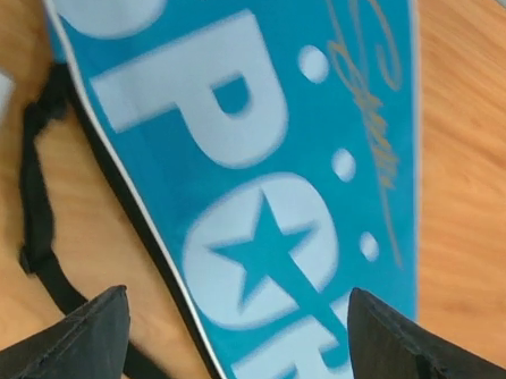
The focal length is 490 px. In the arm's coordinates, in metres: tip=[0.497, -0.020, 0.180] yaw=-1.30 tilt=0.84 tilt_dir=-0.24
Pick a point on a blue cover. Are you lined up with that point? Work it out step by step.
Blue cover: pixel (242, 61)
Spot straight below the gripper: (106, 220)
Error right in the image ≈ 0.068 m
Error up in the image ≈ 0.091 m
Image right, in the arm's axes = (cos(yaw), sin(yaw)) = (cos(-1.30), sin(-1.30)) = (0.267, -0.964)
Image up, in the arm's axes = (-sin(yaw), cos(yaw)) = (0.964, 0.267)
Move = error right × image right + error up × image up = 0.068 × (0.267, -0.964) + 0.091 × (0.964, 0.267) = (0.106, -0.041) m
New position = tip + move = (0.497, -0.020) + (0.106, -0.041) = (0.603, -0.061) m
Length of the move = √(0.106² + (-0.041)²) = 0.114 m
Lined up (within 0.02 m)? 0.114 ≥ 0.02, so no
